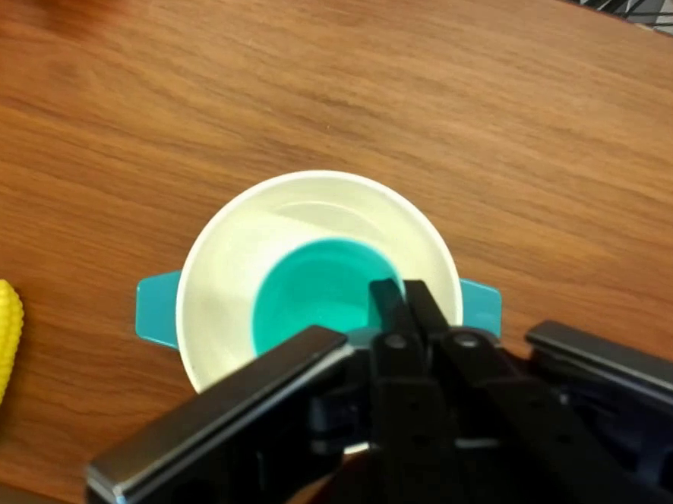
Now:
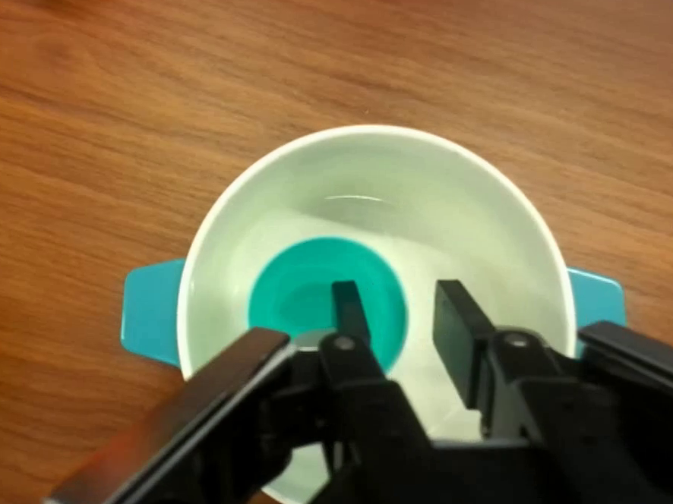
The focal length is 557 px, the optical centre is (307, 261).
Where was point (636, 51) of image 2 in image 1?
[558, 72]
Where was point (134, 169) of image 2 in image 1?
[136, 175]
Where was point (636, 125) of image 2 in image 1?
[550, 139]
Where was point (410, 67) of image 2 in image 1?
[365, 87]
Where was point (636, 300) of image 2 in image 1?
[532, 283]
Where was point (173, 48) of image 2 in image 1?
[164, 69]
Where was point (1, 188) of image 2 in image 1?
[29, 191]
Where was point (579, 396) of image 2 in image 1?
on the gripper
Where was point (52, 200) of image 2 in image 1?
[71, 201]
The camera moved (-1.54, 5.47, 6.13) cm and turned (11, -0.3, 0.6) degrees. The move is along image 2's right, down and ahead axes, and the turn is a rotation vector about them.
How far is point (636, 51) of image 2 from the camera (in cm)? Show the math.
Match in image 1: (558, 72)
Lens distortion: small
Without the rotation = (558, 72) rotated by (-11, 0.3, -0.6) degrees = (549, 182)
Parallax in y = 182 - 51 = 131 px
Pixels from centre = 182 - 261 = -79 px
Depth = (focal length · move down - pixels from centre · move ahead) / parallax = (557 · 5.47 - (-79) · 6.13) / 131 = (3046.79 - (-484.27)) / 131 = 3531.06 / 131 = 27.0 cm
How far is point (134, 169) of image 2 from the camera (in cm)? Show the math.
Match in image 1: (136, 175)
Lens distortion: small
Without the rotation = (136, 175) rotated by (-11, 0.3, -0.6) degrees = (141, 284)
Parallax in y = 284 - 169 = 115 px
Pixels from centre = 284 - 261 = 23 px
Depth = (focal length · move down - pixels from centre · move ahead) / parallax = (557 · 5.47 - 23 · 6.13) / 115 = (3046.79 - 140.99) / 115 = 2905.8 / 115 = 25.3 cm
